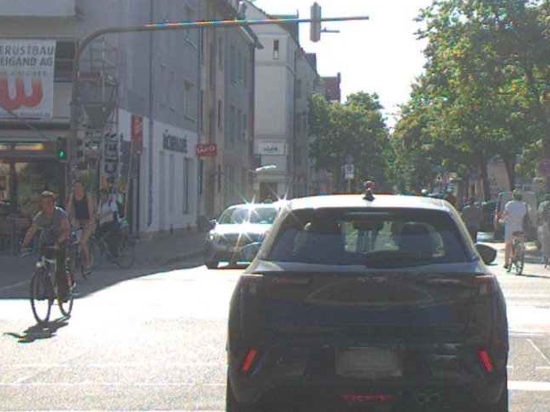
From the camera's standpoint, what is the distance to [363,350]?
803 centimetres

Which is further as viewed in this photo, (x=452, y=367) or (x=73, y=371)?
(x=73, y=371)

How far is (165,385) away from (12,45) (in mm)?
28127

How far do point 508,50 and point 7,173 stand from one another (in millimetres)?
16872

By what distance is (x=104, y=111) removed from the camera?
33.7 m

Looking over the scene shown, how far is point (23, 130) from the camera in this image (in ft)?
134

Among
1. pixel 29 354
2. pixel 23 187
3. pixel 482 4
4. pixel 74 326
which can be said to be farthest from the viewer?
pixel 482 4

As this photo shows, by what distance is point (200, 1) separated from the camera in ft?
187

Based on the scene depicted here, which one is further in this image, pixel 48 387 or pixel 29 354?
pixel 29 354

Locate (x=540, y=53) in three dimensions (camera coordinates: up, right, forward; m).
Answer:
(4.87, 8.87, 45.58)

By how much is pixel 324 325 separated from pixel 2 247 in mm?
30421

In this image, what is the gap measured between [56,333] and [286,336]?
8644mm

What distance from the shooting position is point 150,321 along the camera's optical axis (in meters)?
17.9

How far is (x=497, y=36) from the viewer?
155 feet

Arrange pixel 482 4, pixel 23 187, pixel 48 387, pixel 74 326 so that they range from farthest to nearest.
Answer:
pixel 482 4, pixel 23 187, pixel 74 326, pixel 48 387

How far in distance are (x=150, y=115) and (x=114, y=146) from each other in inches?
195

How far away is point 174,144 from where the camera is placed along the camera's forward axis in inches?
1992

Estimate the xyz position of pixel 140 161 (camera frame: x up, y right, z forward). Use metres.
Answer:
(1.35, -4.30, 45.14)

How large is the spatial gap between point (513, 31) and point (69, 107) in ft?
53.5

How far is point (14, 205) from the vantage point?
4106cm

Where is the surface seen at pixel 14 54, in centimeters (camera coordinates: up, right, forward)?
(395, -704, 3844)

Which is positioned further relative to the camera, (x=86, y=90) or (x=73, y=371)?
(x=86, y=90)

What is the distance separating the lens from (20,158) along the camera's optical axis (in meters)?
38.6
